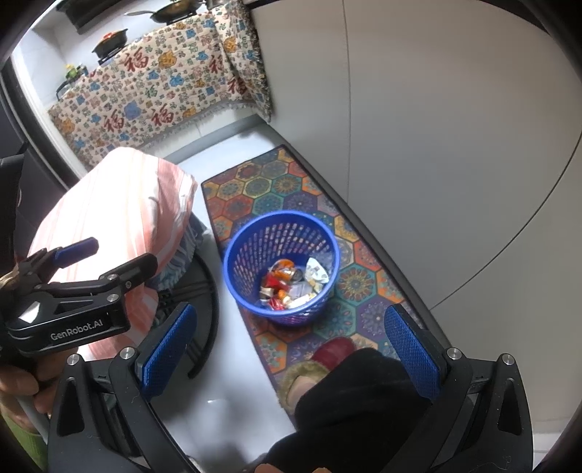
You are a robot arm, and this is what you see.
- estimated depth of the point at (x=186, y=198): 47.2cm
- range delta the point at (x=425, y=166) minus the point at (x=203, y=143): -84.6cm
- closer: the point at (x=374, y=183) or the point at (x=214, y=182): the point at (x=374, y=183)
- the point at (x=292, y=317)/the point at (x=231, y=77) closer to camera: the point at (x=292, y=317)
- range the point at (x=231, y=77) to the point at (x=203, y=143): 44.0cm
